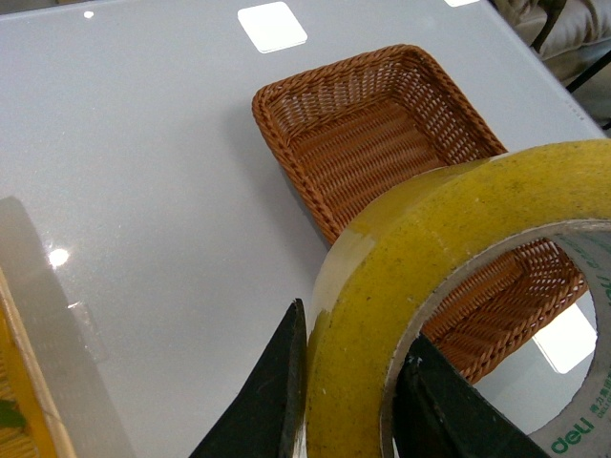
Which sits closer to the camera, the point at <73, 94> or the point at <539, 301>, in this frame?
point at <539, 301>
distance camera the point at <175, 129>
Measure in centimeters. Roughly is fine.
44
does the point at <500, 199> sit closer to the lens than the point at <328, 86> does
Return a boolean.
True
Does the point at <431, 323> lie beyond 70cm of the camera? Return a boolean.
False
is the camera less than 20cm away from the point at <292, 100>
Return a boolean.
False
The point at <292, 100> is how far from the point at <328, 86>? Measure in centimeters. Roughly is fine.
5
